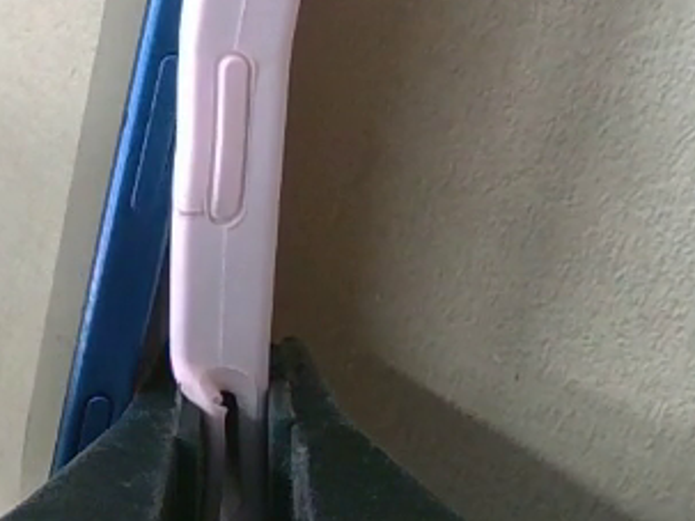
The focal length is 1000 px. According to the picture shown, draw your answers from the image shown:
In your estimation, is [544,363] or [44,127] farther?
[44,127]

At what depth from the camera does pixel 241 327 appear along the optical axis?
11.1cm

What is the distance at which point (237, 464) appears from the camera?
0.312ft

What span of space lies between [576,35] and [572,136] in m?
0.012

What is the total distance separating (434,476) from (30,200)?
0.128 metres

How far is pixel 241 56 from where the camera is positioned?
0.321 feet

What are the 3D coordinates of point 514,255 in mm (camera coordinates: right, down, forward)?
(22, -1, 134)

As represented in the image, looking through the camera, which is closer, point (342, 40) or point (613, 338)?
point (613, 338)

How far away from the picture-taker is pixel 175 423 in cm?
10.6

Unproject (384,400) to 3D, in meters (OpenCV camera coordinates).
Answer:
(0.005, 0.022, 0.156)

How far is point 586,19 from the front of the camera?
12.1 centimetres

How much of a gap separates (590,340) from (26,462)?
179 millimetres

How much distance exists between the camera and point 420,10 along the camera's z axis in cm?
13.8

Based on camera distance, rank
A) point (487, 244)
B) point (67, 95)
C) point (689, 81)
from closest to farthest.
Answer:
point (689, 81) → point (487, 244) → point (67, 95)

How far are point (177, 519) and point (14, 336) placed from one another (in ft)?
0.605

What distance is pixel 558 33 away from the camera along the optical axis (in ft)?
0.407

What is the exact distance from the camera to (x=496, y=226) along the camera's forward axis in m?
0.135

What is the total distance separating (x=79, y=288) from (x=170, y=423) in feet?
0.405

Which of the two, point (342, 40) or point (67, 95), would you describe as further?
point (67, 95)

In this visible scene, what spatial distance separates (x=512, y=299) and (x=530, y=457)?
0.071 ft

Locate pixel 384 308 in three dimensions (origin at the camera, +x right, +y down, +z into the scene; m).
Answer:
(0.005, 0.007, 0.153)

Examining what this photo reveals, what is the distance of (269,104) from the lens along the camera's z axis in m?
0.101

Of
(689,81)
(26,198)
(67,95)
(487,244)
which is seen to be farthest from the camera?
(26,198)
